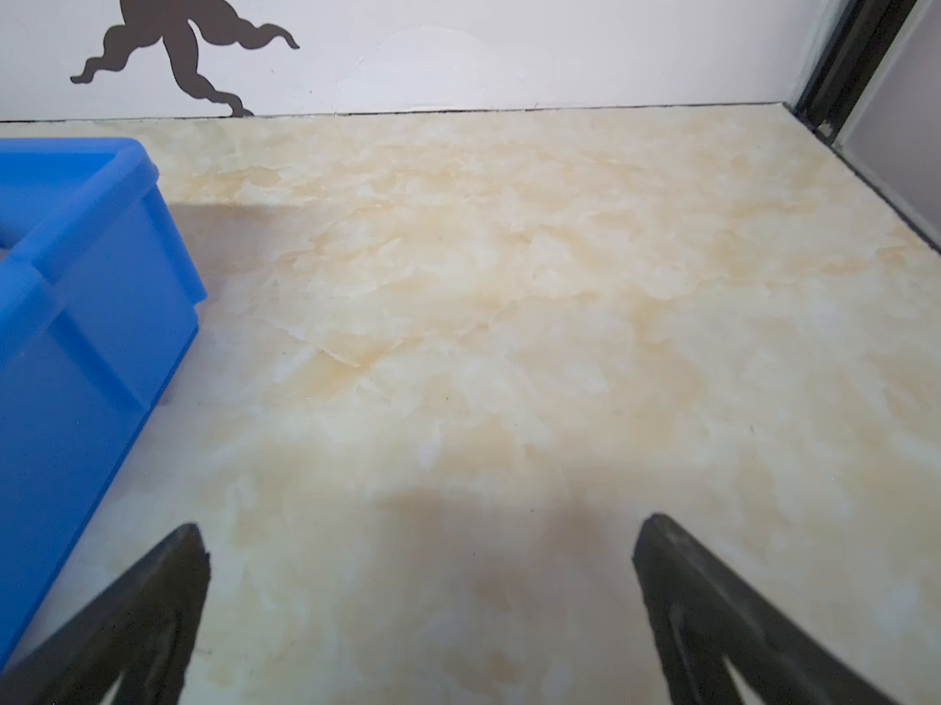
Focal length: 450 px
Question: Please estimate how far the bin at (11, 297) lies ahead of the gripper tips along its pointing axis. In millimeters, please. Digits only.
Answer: 53

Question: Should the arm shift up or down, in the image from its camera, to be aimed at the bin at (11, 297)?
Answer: up

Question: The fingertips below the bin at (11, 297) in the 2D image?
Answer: yes

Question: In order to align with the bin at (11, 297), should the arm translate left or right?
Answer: left

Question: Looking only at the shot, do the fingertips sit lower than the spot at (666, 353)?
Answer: yes

